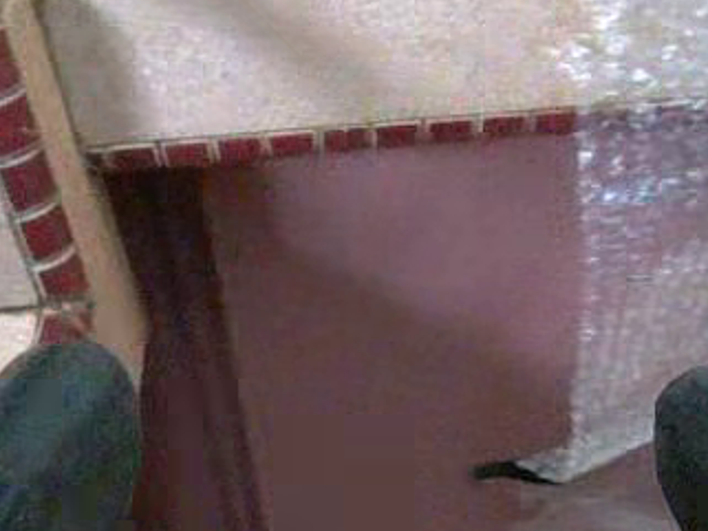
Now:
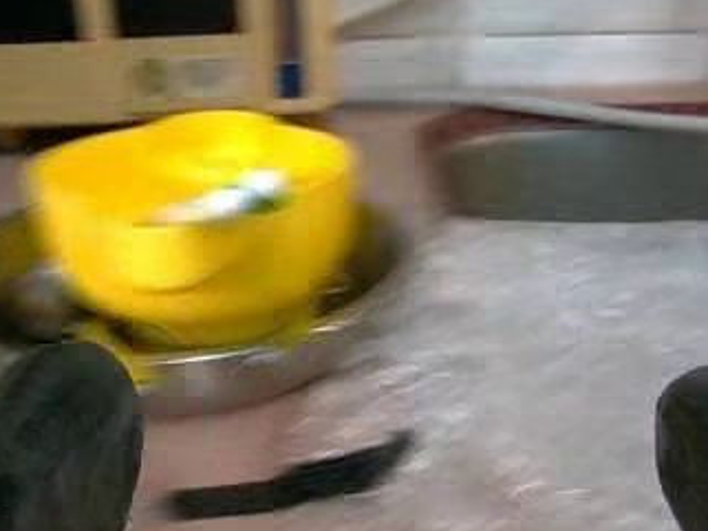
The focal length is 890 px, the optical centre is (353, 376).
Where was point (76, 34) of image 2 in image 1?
out of view
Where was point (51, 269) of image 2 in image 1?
out of view
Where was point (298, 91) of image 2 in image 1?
out of view
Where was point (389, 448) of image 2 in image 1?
out of view
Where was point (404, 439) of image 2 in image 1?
out of view
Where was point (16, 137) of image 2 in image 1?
out of view
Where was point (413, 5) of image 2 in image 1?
out of view
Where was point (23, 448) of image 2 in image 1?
on the gripper
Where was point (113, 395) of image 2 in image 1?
on the gripper
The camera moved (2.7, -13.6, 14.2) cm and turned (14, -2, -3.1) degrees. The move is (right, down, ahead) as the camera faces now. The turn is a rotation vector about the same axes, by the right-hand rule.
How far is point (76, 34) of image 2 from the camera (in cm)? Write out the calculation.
Same point in image 1: out of view, so can't triangulate
Depth by eye ≈ 47.6 cm
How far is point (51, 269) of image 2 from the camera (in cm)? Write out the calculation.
Same point in image 1: out of view, so can't triangulate
Depth by eye ≈ 31.4 cm
